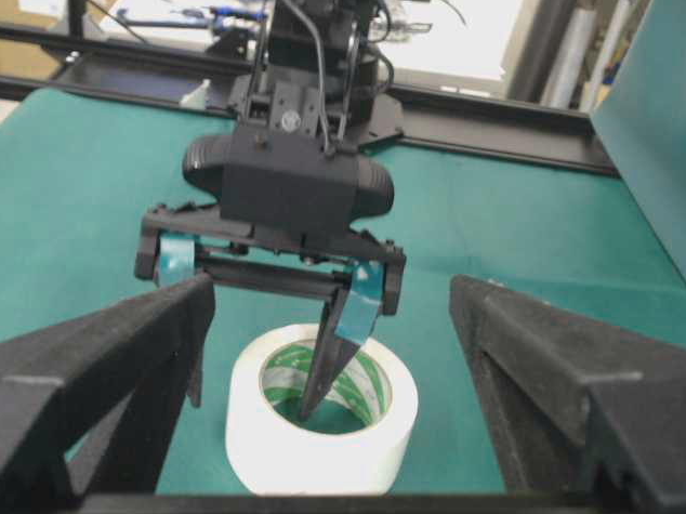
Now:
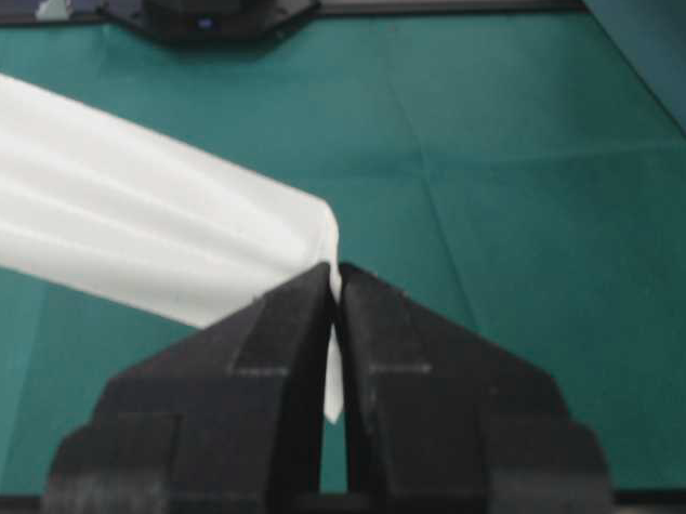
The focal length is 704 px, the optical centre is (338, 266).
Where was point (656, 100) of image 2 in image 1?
[667, 256]
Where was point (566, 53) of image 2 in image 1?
[599, 208]
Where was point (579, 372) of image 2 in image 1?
hidden
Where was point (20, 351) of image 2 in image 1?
hidden
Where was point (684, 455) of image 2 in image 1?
out of view
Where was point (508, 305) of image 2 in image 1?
hidden
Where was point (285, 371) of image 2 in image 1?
on the gripper
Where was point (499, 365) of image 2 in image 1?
on the gripper
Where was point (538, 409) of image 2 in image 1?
on the gripper
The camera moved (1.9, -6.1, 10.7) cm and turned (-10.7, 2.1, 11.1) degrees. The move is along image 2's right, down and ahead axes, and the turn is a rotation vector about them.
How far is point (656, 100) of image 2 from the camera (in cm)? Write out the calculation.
In image 1: (667, 256)
Lens distortion: small
Corrected for the turn = (667, 256) rotated by (10.7, -2.1, -11.1) degrees = (624, 62)
Disparity in y = 62 − 100 = -38 px
Pixels from centre = 62 − 266 = -204 px
Depth = (focal length × move down − pixels from centre × move ahead) ÷ disparity = (704 × (-6.1) − (-204) × 10.7) ÷ (-38) = (-4294.4 − (-2182.8)) ÷ (-38) = -2111.6 ÷ (-38) = 55.6 cm
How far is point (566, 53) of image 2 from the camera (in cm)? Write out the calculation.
In image 1: (599, 208)
Lens distortion: small
Corrected for the turn = (599, 208) rotated by (10.7, -2.1, -11.1) degrees = (551, 25)
Disparity in y = 25 − 53 = -28 px
Pixels from centre = 25 − 266 = -241 px
Depth = (focal length × move down − pixels from centre × move ahead) ÷ disparity = (704 × (-6.1) − (-241) × 10.7) ÷ (-28) = (-4294.4 − (-2578.7)) ÷ (-28) = -1715.7 ÷ (-28) = 61.3 cm
